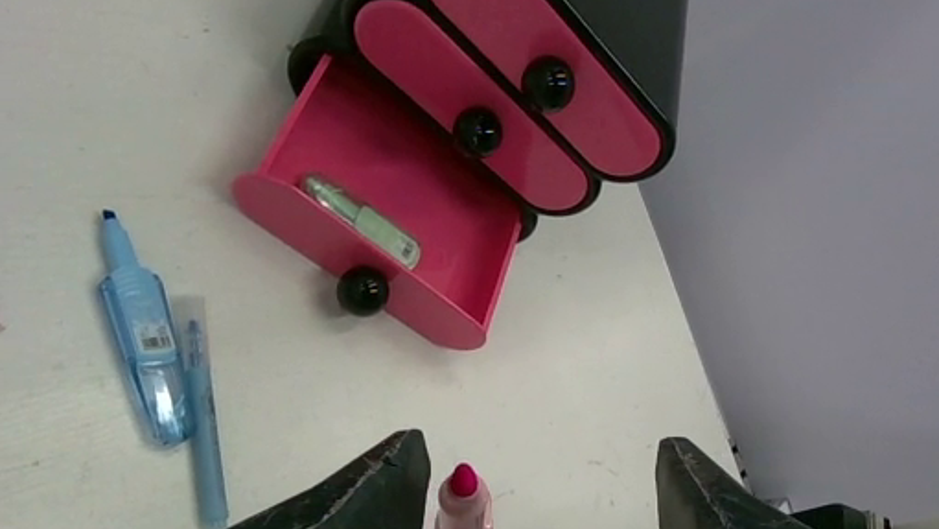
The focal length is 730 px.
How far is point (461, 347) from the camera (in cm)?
48.9
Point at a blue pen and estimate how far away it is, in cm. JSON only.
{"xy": [129, 290], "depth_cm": 33.9}
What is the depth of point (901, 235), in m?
0.696
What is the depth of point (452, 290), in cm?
51.0
